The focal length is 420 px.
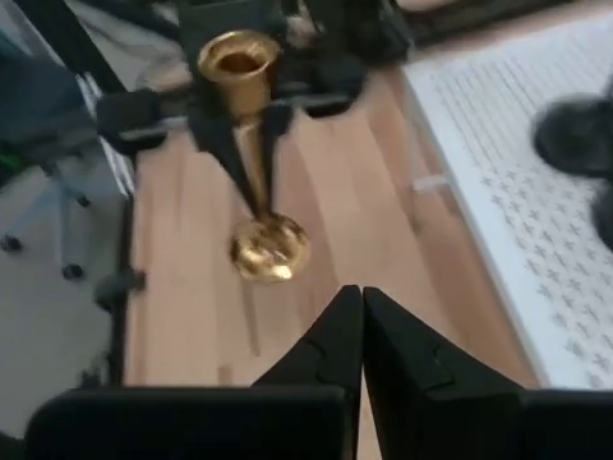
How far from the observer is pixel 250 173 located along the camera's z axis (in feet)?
0.968

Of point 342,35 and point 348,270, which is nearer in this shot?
point 348,270

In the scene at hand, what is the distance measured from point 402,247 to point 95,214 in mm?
1622

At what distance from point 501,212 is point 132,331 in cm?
38.4

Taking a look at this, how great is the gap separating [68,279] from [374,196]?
1.492 meters

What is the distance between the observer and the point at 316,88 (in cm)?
30.8

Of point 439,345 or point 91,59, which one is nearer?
point 439,345

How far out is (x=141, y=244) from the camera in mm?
514

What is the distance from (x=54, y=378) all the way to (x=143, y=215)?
1135 millimetres

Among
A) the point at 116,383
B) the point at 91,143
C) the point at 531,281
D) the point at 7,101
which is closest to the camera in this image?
the point at 531,281

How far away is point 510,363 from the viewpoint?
341 millimetres

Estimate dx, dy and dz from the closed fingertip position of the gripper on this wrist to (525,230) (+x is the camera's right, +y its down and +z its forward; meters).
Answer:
(0.113, -0.019, 0.128)

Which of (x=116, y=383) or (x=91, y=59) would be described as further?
(x=91, y=59)

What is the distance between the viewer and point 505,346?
35.0 centimetres

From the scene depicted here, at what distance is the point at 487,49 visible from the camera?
32.9 cm

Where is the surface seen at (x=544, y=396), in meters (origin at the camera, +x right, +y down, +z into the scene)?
(0.020, 0.014, 0.034)

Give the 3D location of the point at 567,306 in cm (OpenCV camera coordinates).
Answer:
(13.6, 4.0, 20.8)

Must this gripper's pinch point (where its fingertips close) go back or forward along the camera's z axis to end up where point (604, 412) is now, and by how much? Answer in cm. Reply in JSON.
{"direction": "back", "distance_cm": 7.5}

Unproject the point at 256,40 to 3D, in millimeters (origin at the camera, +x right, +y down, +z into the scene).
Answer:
(-30, -115, 254)

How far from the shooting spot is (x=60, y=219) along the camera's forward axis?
167.2 cm

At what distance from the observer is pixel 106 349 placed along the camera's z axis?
1.451 feet

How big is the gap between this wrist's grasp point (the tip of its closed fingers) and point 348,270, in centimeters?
32.1

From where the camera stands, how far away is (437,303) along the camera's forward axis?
0.385 meters

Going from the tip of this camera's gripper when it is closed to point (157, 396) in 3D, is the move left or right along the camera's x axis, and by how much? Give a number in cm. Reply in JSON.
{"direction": "left", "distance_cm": 2.8}

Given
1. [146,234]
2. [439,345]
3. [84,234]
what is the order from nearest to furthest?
[439,345], [146,234], [84,234]

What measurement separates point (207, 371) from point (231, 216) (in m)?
0.183

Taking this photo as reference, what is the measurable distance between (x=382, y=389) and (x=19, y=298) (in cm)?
186.9
